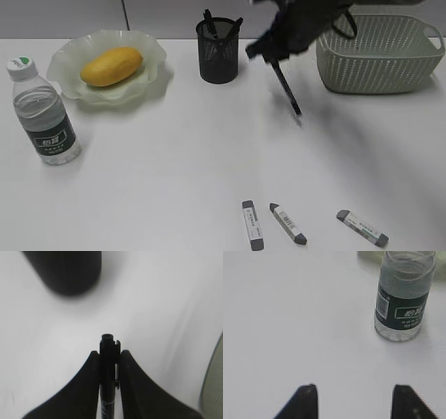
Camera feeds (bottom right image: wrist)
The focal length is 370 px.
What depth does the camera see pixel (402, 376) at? 41.6 centimeters.
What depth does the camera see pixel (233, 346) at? 44.5 centimeters.
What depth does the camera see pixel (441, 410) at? 38.8 centimeters.
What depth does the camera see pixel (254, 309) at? 48.5 centimeters.
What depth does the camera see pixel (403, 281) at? 37.8 centimeters.
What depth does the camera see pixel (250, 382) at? 41.1 centimeters.
